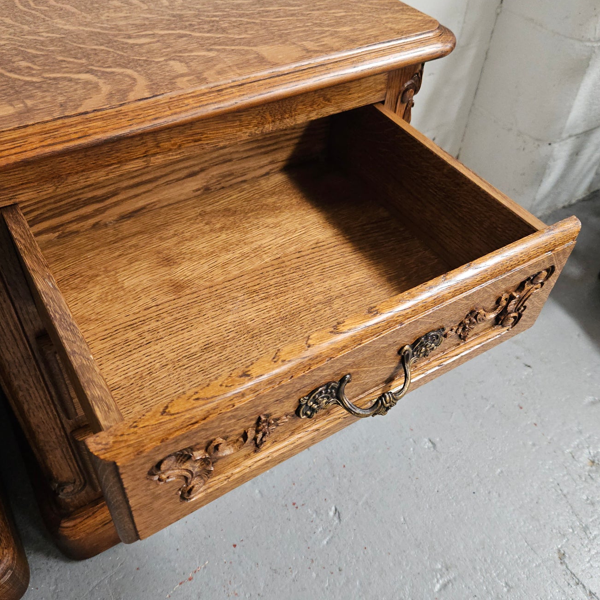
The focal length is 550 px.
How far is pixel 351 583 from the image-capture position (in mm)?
932

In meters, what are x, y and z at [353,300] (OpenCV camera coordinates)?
(0.06, 0.00, 0.67)

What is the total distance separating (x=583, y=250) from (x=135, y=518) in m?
1.50

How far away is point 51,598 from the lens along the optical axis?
0.90 m

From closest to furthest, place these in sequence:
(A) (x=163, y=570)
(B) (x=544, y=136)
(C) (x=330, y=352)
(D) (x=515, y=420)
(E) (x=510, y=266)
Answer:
(C) (x=330, y=352)
(E) (x=510, y=266)
(A) (x=163, y=570)
(D) (x=515, y=420)
(B) (x=544, y=136)

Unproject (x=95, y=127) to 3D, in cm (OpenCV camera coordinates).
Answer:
(-18, -15, 48)

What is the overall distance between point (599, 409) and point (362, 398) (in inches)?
34.3

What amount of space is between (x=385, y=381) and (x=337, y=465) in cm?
58

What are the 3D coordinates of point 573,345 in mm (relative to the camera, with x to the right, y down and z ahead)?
(651, 107, 1328)

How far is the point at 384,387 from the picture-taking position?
0.57m

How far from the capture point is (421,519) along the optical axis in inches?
39.9

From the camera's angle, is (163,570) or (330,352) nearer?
(330,352)

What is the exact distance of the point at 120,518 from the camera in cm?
46

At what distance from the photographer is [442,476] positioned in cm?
108

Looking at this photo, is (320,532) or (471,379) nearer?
(320,532)

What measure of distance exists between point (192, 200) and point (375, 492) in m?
0.64

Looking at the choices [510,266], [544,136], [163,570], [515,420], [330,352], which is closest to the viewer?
[330,352]

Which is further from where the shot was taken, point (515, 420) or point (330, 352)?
point (515, 420)

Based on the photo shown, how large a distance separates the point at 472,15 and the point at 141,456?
1.34 meters

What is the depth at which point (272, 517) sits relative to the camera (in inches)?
39.8

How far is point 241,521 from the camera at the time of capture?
1006 mm

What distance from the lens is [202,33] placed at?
0.60m

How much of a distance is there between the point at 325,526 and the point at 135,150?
0.75 metres
